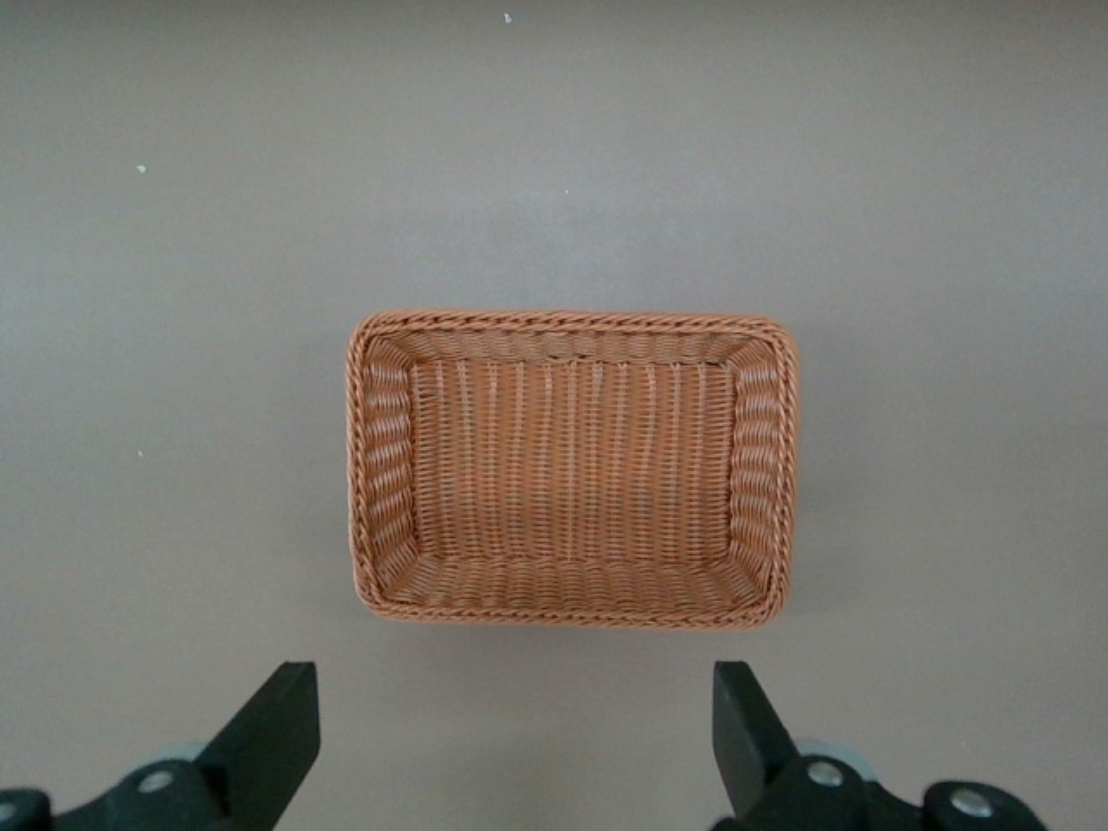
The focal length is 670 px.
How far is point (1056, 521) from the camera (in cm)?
57.0
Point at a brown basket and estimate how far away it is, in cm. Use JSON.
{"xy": [560, 466], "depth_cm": 57.6}
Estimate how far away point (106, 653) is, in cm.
60.8
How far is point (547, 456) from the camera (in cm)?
57.6
